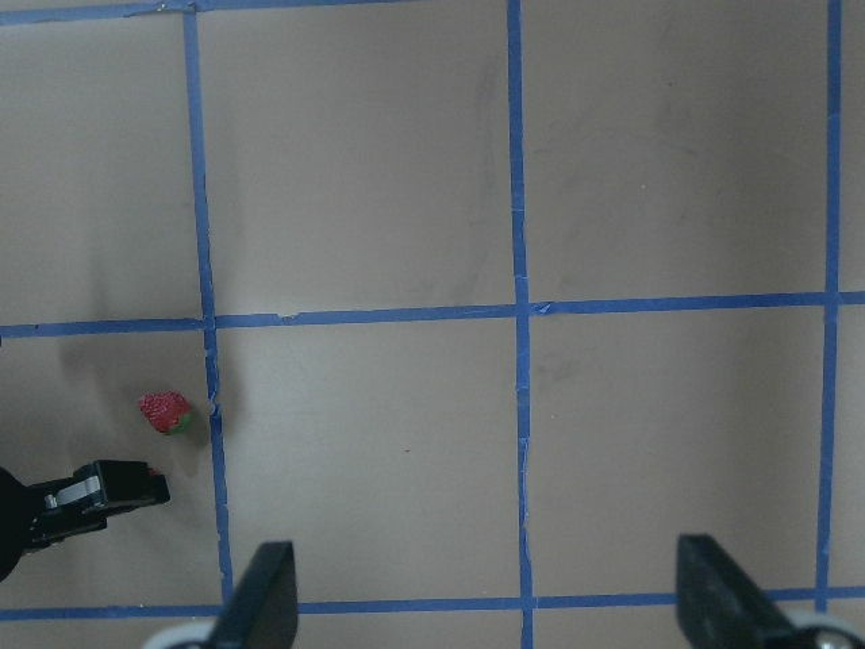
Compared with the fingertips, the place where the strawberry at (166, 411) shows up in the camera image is higher.
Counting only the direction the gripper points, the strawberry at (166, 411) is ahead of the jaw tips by 30.4cm.
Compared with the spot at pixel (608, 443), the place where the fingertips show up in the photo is lower.
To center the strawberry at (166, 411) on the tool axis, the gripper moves 21.5cm left and 3.7cm down.
